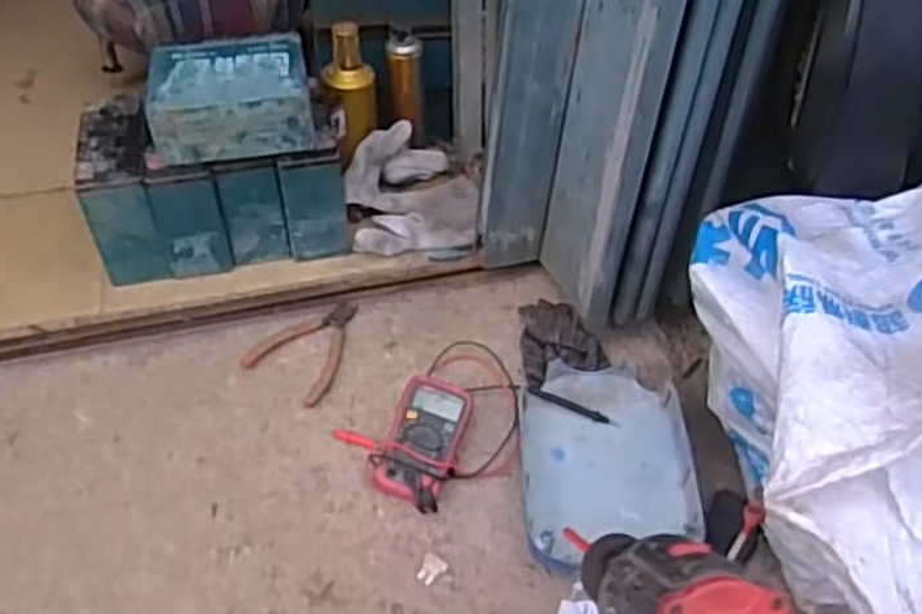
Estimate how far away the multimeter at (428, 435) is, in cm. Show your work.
Opposite edges: (446, 381), (397, 497)
True size across the view ~ 13.7 cm
Size in the image = sqrt((446 - 397)**2 + (497 - 381)**2) = 126 px
Focal length ~ 900 px
Distance from the camera = focal length * true size / size in the image = 900 * 13.7 / 126 = 97.9 cm
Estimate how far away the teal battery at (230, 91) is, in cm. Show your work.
Opposite edges: (145, 110), (309, 90)
True size across the view ~ 19.7 cm
Size in the image = sqrt((309 - 145)**2 + (110 - 90)**2) = 165 px
Distance from the camera = focal length * true size / size in the image = 900 * 19.7 / 165 = 107.5 cm
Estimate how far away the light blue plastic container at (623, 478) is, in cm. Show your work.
Opposite edges: (561, 360), (561, 572)
True size across the view ~ 22.9 cm
Size in the image = 572 - 360 = 212 px
Distance from the camera = focal length * true size / size in the image = 900 * 22.9 / 212 = 97.2 cm
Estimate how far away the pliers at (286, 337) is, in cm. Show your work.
Opposite edges: (357, 309), (302, 401)
True size across the view ~ 12.7 cm
Size in the image = sqrt((357 - 302)**2 + (401 - 309)**2) = 107 px
Distance from the camera = focal length * true size / size in the image = 900 * 12.7 / 107 = 106.8 cm
